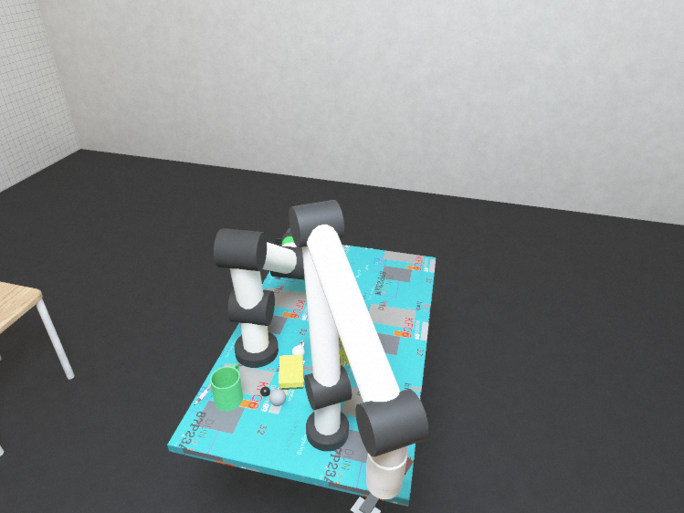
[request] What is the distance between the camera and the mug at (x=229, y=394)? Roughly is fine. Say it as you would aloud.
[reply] one hundred nineteen centimetres
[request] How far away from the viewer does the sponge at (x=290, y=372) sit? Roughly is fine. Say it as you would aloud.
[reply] one hundred twenty-nine centimetres
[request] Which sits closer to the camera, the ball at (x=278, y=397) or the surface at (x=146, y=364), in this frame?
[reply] the ball at (x=278, y=397)
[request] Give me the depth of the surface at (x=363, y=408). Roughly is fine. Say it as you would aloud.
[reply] seventy-one centimetres
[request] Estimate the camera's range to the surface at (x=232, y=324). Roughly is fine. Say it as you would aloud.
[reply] two hundred thirty-eight centimetres
